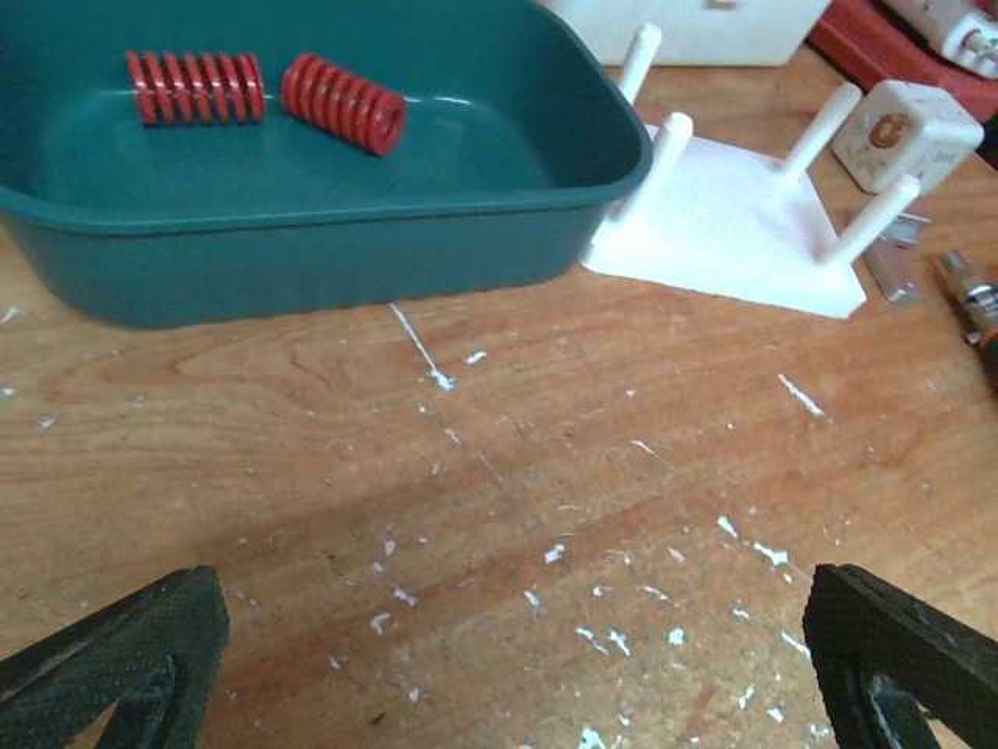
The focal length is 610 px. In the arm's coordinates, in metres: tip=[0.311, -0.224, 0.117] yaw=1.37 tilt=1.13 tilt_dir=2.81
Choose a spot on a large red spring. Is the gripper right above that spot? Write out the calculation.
Large red spring: at (323, 94)
Where the gripper would land: (420, 712)
Error right in the image ~ -0.074 m
Error up in the image ~ 0.245 m
Image right, in the arm's axes = (cos(yaw), sin(yaw)) = (cos(1.37), sin(1.37)) = (0.199, 0.980)
Image up, in the arm's axes = (-sin(yaw), cos(yaw)) = (-0.980, 0.199)
Move = error right * image right + error up * image up = -0.074 * (0.199, 0.980) + 0.245 * (-0.980, 0.199) = (-0.255, -0.024) m
Goal = tip + move = (0.311, -0.224) + (-0.255, -0.024) = (0.056, -0.248) m
Length of the move = sqrt((-0.255)**2 + (-0.024)**2) = 0.256 m
Lined up (within 0.02 m)? 0.256 >= 0.02, so no
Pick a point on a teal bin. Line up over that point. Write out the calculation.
Teal bin: at (153, 227)
Where the gripper would land: (420, 712)
Error right in the image ~ -0.094 m
Error up in the image ~ 0.103 m
Image right, in the arm's axes = (cos(yaw), sin(yaw)) = (cos(1.37), sin(1.37)) = (0.199, 0.980)
Image up, in the arm's axes = (-sin(yaw), cos(yaw)) = (-0.980, 0.199)
Move = error right * image right + error up * image up = -0.094 * (0.199, 0.980) + 0.103 * (-0.980, 0.199) = (-0.120, -0.072) m
Goal = tip + move = (0.311, -0.224) + (-0.120, -0.072) = (0.191, -0.296) m
Length of the move = sqrt((-0.120)**2 + (-0.072)**2) = 0.140 m
Lined up already (within 0.02 m)? 0.140 >= 0.02, so no
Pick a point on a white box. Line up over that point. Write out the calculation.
White box: at (909, 128)
Where the gripper would land: (420, 712)
Error right in the image ~ 0.275 m
Error up in the image ~ 0.336 m
Image right, in the arm's axes = (cos(yaw), sin(yaw)) = (cos(1.37), sin(1.37)) = (0.199, 0.980)
Image up, in the arm's axes = (-sin(yaw), cos(yaw)) = (-0.980, 0.199)
Move = error right * image right + error up * image up = 0.275 * (0.199, 0.980) + 0.336 * (-0.980, 0.199) = (-0.275, 0.336) m
Goal = tip + move = (0.311, -0.224) + (-0.275, 0.336) = (0.036, 0.112) m
Length of the move = sqrt((-0.275)**2 + 0.336**2) = 0.434 m
Lined up already (within 0.02 m)? 0.434 >= 0.02, so no
